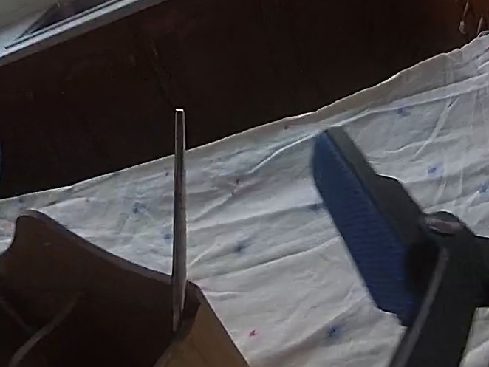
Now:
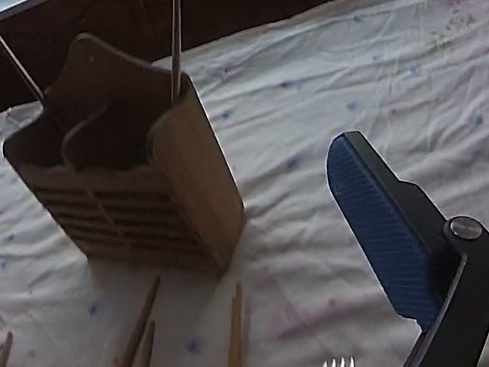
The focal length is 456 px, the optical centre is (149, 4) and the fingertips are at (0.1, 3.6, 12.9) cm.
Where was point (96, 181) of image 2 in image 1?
out of view
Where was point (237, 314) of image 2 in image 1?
out of view
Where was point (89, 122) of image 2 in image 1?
[52, 330]
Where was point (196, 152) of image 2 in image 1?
out of view
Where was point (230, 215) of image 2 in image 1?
out of view
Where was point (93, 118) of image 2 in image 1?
[57, 322]
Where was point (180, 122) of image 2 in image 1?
[184, 360]
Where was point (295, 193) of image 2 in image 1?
out of view
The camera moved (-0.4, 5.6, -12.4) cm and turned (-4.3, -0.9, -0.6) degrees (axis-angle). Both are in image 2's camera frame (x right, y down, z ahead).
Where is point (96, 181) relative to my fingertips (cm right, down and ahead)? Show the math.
In image 1: out of view, so can't triangulate
Estimated depth ≈ 27.8 cm
Right of the camera ≈ -3.4 cm
Down from the camera ≈ 11.5 cm
From the fingertips = (right, down, depth) - fingertips = (-3.4, 11.5, 27.8) - (0.1, 3.6, 12.9) = (-3.5, 7.9, 14.9) cm
Between the fingers? no
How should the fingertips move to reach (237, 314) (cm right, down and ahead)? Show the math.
In image 1: out of view, so can't triangulate
Estimated depth ≈ 23.7 cm
Right of the camera ≈ 5.6 cm
Down from the camera ≈ 19.8 cm
From the fingertips = (right, down, depth) - fingertips = (5.6, 19.8, 23.7) - (0.1, 3.6, 12.9) = (5.5, 16.2, 10.8) cm
Between the fingers? no
